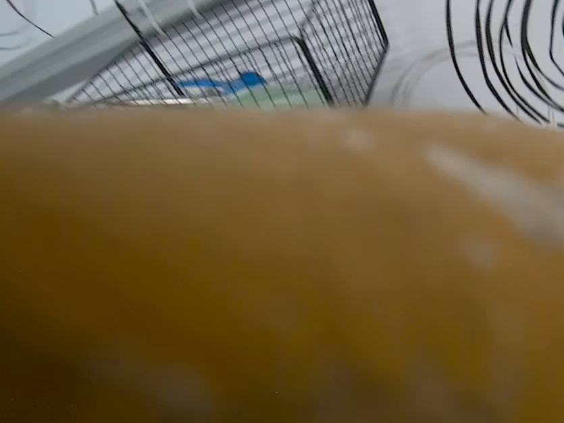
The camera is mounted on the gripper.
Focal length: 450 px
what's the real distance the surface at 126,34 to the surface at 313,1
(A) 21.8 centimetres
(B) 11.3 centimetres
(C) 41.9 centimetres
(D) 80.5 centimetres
A
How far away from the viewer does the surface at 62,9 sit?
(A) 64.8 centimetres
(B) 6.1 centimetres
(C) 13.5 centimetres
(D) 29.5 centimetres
A
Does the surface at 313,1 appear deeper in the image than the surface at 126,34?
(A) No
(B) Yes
A
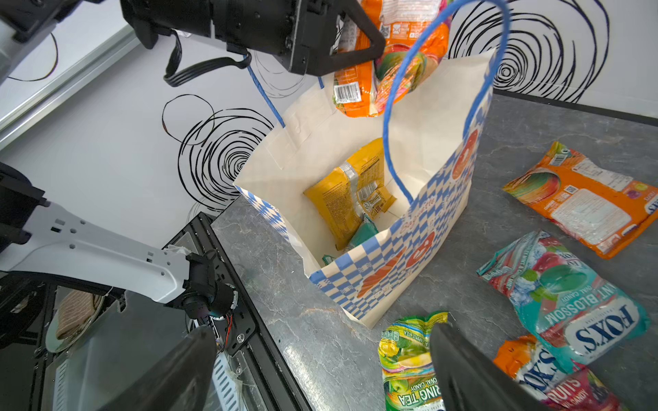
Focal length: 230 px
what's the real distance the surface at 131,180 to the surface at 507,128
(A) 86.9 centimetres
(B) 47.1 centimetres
A
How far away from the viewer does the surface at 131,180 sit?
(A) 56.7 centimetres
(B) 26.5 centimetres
A
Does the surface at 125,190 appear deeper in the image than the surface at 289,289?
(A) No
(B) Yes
B
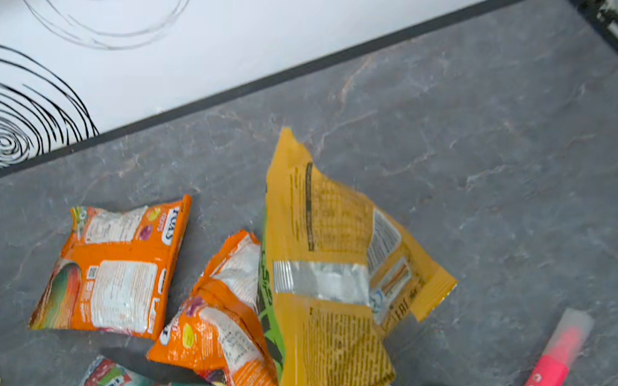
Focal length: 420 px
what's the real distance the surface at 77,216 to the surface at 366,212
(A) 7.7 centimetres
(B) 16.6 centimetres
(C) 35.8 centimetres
C
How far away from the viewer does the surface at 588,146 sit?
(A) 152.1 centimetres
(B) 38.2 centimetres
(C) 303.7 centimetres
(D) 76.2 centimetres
B
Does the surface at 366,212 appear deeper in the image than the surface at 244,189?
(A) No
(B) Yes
A
